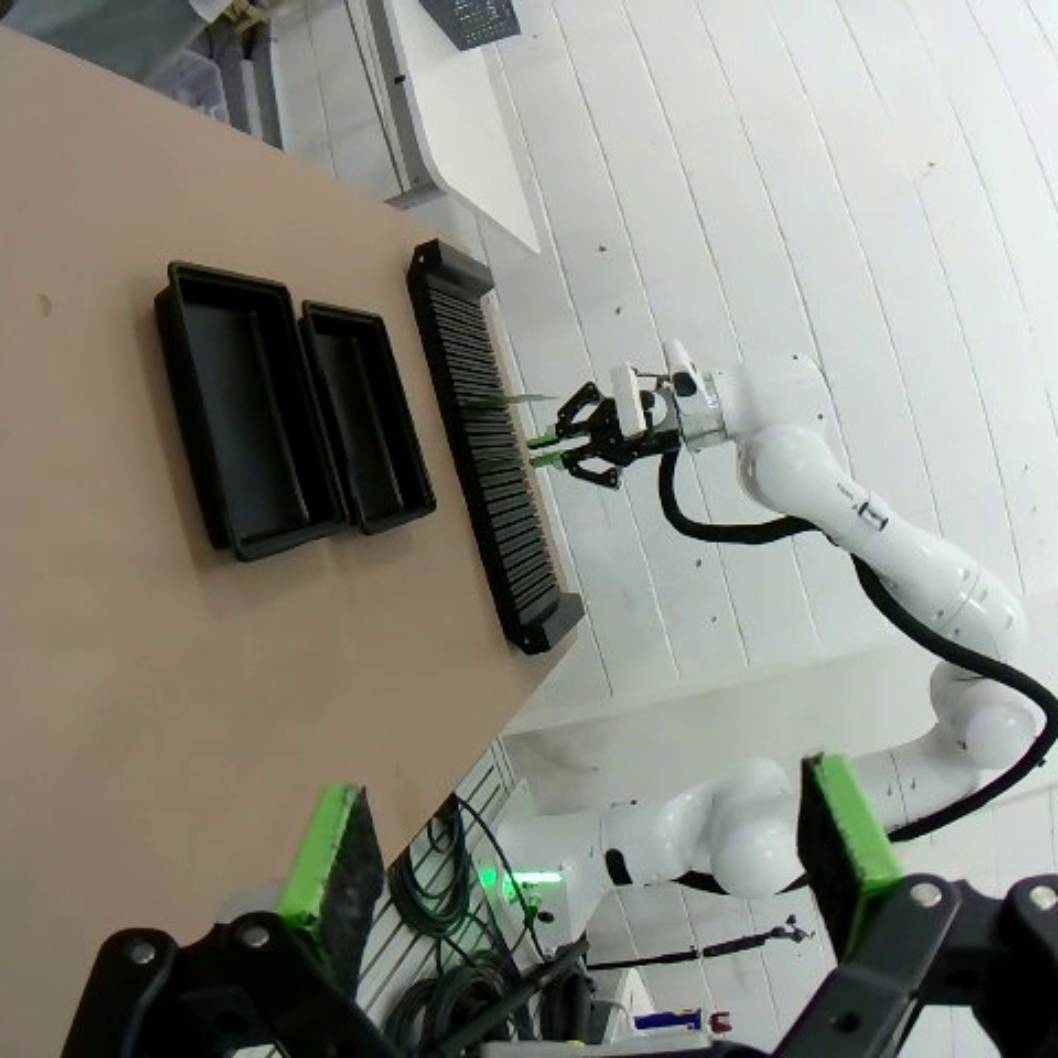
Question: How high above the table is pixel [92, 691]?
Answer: around 0 centimetres

